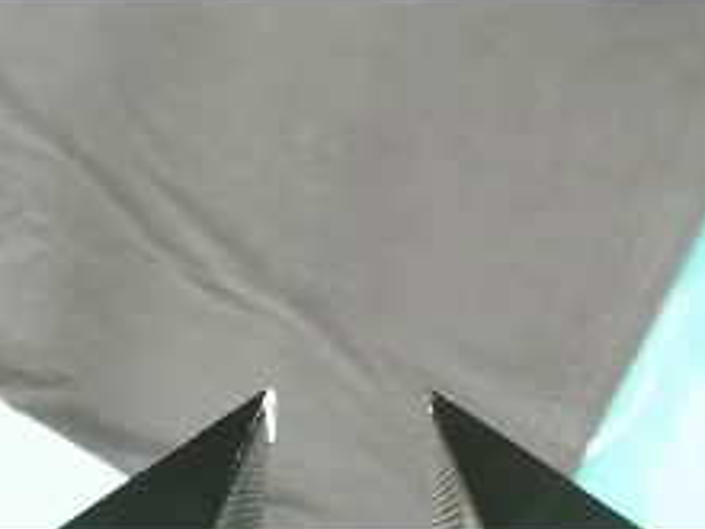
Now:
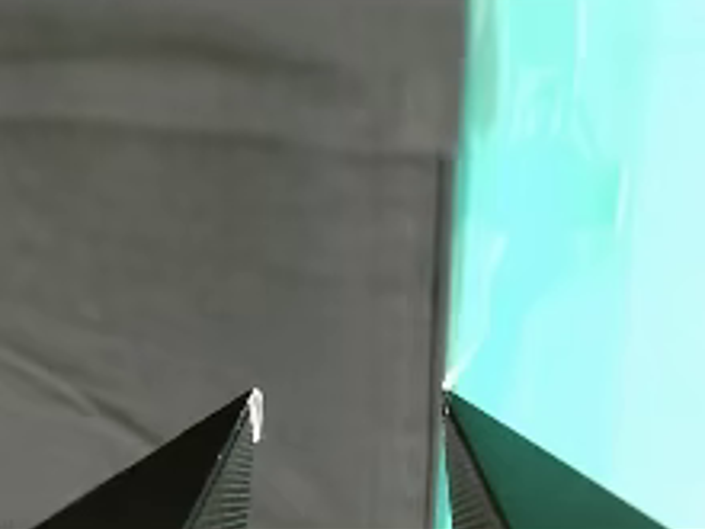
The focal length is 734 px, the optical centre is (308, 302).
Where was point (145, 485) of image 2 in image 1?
on the gripper
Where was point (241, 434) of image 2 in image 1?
on the gripper
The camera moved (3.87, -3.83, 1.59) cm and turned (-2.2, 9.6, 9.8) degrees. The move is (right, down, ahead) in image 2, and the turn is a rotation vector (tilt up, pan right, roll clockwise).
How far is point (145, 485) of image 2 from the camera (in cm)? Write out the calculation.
Match in image 1: it moves with the camera, so can't triangulate
Estimated depth ≈ 11.8 cm
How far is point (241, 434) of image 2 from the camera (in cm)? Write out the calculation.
Match in image 1: it moves with the camera, so can't triangulate
Estimated depth ≈ 14.4 cm
